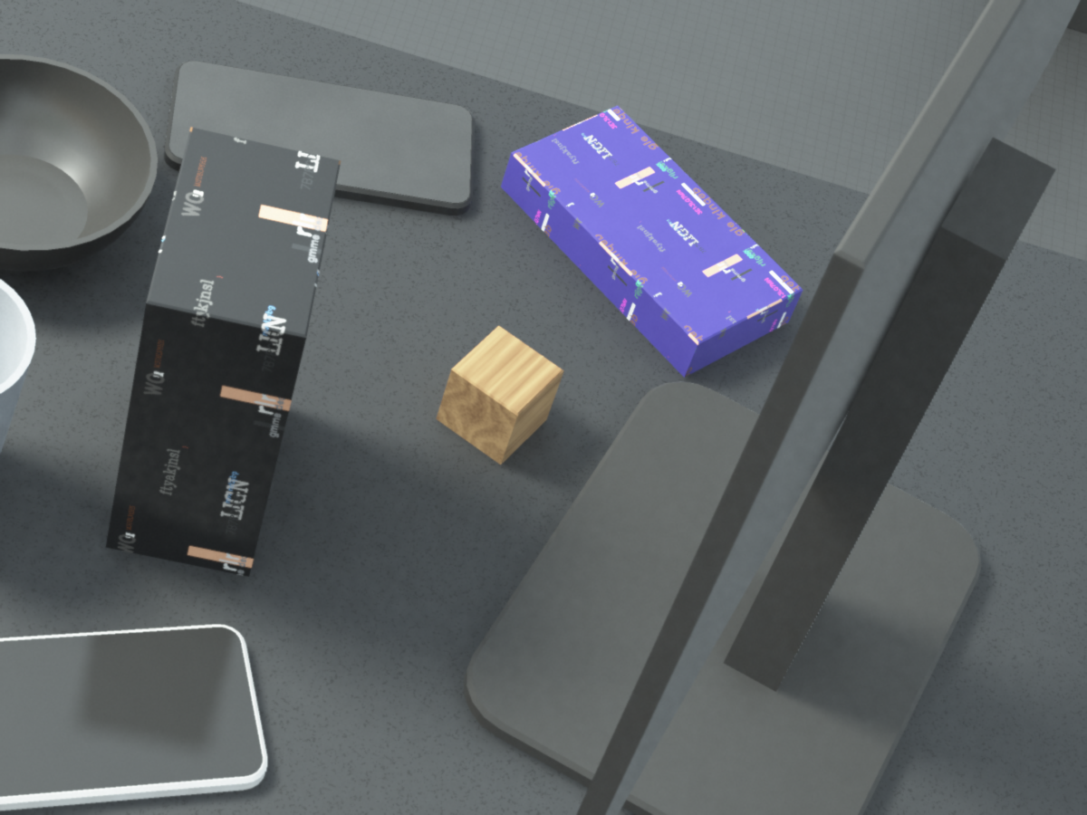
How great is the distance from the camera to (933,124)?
0.63 meters

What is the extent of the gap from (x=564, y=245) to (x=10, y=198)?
258mm

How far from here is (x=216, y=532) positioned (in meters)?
1.05

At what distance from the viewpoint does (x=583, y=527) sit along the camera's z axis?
3.659 feet

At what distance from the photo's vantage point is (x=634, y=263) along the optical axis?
1.20m

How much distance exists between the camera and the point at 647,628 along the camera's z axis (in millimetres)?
1088

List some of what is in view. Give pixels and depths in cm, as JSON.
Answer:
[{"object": "phone", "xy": [335, 124], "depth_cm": 123.9}, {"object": "monitor", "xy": [679, 459], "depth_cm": 115.2}]

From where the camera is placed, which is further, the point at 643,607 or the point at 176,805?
the point at 643,607

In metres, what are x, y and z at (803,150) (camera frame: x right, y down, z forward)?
(0.263, -0.260, 2.621)

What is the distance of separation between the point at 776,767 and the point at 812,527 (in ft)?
0.37

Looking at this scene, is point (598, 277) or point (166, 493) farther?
point (598, 277)

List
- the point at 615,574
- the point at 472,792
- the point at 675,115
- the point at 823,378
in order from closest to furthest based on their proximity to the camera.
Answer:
the point at 823,378
the point at 472,792
the point at 615,574
the point at 675,115

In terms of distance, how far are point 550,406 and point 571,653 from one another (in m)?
0.13

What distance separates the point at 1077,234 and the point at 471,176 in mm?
1512

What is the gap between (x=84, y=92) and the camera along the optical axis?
1.18m

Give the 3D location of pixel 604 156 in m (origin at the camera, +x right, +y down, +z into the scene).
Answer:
(0.029, -0.120, 1.242)

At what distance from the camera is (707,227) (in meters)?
1.23

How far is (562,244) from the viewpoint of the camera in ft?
4.03
